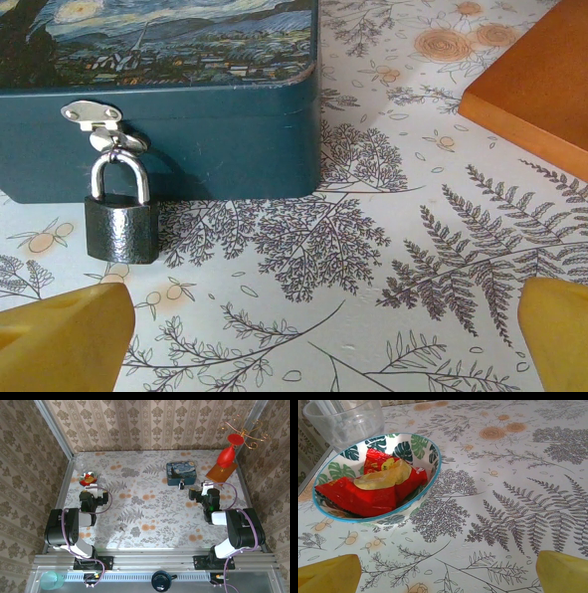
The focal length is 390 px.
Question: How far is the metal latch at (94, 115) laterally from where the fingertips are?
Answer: left 8.8 cm

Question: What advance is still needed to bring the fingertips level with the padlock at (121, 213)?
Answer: 7.0 cm

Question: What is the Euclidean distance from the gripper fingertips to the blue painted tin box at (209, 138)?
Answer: 9.3 cm

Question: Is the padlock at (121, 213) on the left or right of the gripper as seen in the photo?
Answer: left

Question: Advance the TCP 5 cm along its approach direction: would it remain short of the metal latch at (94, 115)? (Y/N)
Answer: Y

